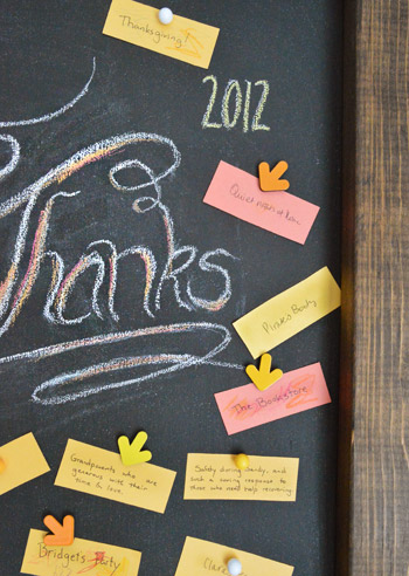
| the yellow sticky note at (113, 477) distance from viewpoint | 56.6 cm |
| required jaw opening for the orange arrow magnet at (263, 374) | 2.5 cm |
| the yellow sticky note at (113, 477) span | 7.6 cm |
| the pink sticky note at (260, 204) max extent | 7.3 cm |
